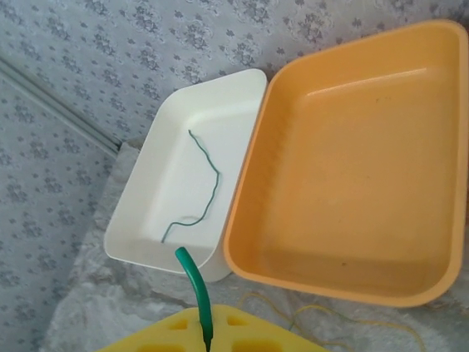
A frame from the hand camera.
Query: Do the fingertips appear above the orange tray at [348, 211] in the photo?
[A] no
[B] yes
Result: [A]
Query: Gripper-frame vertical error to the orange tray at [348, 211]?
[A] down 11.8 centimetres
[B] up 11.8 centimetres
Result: [A]
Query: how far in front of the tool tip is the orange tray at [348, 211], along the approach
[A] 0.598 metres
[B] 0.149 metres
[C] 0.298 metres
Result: [C]
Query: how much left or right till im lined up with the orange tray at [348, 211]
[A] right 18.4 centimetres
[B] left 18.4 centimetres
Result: [A]
